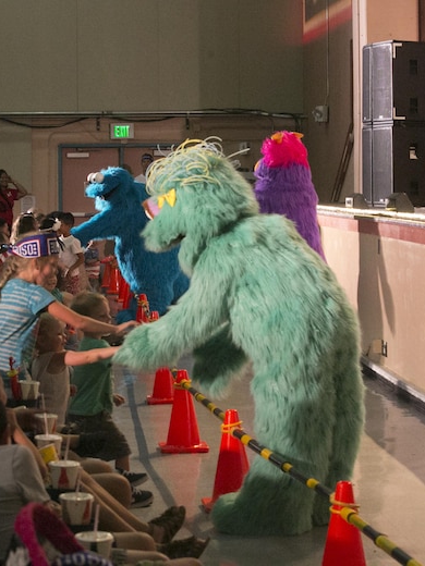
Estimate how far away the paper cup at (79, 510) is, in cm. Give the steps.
Edges: (76, 491), (76, 528)
Actual size ≈ 11.2 cm
Apparent size = 528 − 491 = 37 px
Focal length ≈ 1140 px
Distance = focal length × actual size ÷ apparent size = 1140 × 11.2 ÷ 37 = 345.1 cm
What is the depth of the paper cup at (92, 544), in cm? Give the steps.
Edges: (75, 536), (113, 544)
Actual size ≈ 10.6 cm
Apparent size = √((113 − 75)² + (544 − 536)²) = 39 px
Distance = focal length × actual size ÷ apparent size = 1140 × 10.6 ÷ 39 = 309.8 cm
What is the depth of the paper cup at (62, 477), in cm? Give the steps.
Edges: (48, 469), (81, 469)
Actual size ≈ 10.8 cm
Apparent size = 81 − 48 = 33 px
Distance = focal length × actual size ÷ apparent size = 1140 × 10.8 ÷ 33 = 373.1 cm
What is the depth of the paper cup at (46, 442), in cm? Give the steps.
Edges: (34, 439), (62, 439)
Actual size ≈ 10.4 cm
Apparent size = 62 − 34 = 28 px
Distance = focal length × actual size ÷ apparent size = 1140 × 10.4 ÷ 28 = 423.4 cm
